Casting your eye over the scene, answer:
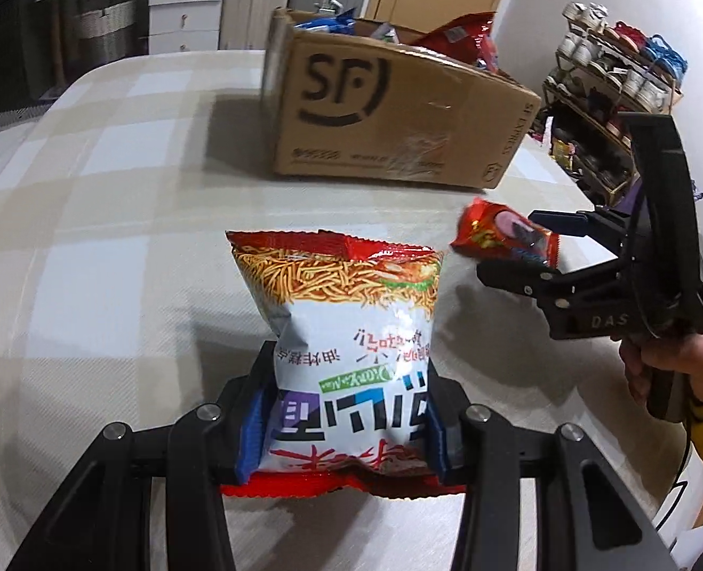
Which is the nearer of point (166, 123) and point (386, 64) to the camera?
point (386, 64)

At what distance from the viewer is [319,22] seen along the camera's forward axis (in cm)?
26.7

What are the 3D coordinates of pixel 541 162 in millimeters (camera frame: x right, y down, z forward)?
(339, -212, 480)

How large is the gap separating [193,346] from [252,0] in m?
1.97

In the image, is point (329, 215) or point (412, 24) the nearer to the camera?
point (329, 215)

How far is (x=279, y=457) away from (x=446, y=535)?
0.436ft

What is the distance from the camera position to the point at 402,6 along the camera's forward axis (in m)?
1.92

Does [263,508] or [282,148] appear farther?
[282,148]

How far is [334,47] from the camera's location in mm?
183

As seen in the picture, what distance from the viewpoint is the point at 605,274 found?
159mm

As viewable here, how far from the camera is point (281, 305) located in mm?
94

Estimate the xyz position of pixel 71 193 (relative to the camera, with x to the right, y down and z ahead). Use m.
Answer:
(-0.253, -0.078, 0.206)

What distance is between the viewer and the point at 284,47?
198 mm

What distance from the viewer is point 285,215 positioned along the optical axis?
0.820ft

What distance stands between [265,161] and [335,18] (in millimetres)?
188

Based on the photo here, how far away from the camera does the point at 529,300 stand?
10.10 inches

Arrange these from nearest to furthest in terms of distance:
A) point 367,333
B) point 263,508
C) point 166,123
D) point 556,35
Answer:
point 367,333, point 263,508, point 166,123, point 556,35

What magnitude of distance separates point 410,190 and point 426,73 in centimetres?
12.0

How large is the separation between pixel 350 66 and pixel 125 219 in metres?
0.21

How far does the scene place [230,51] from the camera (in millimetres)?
462

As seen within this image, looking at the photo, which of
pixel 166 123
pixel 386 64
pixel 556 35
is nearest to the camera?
pixel 386 64

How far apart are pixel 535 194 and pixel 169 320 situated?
17.52 inches

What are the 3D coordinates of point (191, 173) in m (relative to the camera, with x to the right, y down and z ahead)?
(-0.142, -0.097, 0.253)
